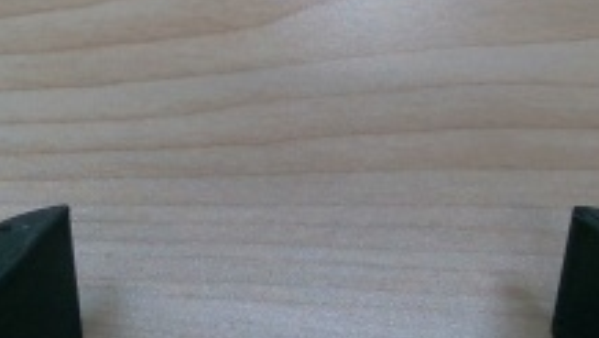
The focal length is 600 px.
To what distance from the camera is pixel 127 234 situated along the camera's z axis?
0.110m

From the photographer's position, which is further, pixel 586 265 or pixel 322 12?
pixel 322 12

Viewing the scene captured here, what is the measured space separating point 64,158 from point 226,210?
0.035 metres

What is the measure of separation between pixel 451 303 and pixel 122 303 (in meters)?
0.058

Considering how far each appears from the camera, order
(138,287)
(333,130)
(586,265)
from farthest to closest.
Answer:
1. (333,130)
2. (138,287)
3. (586,265)

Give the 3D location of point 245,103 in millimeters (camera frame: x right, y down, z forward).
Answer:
(-12, -14, 127)

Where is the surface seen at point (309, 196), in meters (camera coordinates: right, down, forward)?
(0.002, 0.005, 0.116)

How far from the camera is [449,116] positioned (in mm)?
128

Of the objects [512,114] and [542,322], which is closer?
[542,322]

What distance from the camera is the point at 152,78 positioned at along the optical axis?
130 mm

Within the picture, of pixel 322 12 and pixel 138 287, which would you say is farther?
pixel 322 12

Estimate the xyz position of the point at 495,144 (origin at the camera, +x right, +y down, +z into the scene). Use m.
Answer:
(0.040, -0.005, 0.125)

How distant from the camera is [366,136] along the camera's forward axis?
124mm

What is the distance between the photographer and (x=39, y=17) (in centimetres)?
13.8

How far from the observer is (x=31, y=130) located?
12.1cm

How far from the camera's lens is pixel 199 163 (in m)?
0.119

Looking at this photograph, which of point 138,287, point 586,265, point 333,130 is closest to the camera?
point 586,265

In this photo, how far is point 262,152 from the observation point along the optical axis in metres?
0.121

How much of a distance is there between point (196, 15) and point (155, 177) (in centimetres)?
4.4

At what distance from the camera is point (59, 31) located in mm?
136

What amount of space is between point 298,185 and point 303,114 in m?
0.017

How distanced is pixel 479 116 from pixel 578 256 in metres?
0.049
